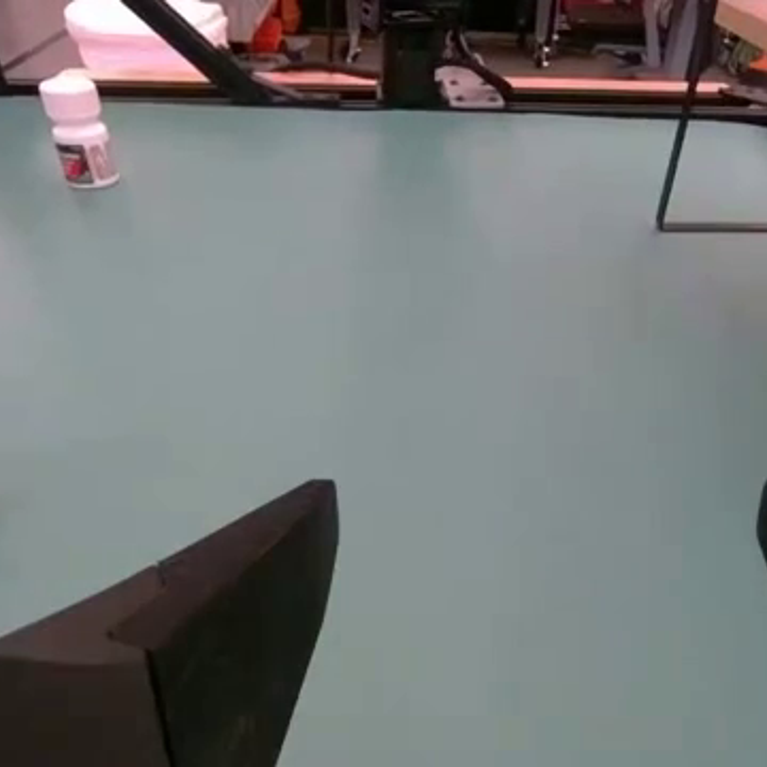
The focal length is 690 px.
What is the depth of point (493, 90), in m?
0.643
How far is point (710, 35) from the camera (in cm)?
41.7
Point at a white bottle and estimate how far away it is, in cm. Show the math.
Location: (73, 105)
Opposite edges: (55, 138), (104, 124)
Size in pixels = √((104 − 55)² + (138 − 124)²) = 51 px
Physical size ≈ 3.3 cm
Depth = focal length × physical size / size in pixels = 690 × 3.3 / 51 = 44.6 cm
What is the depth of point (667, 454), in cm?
30.3
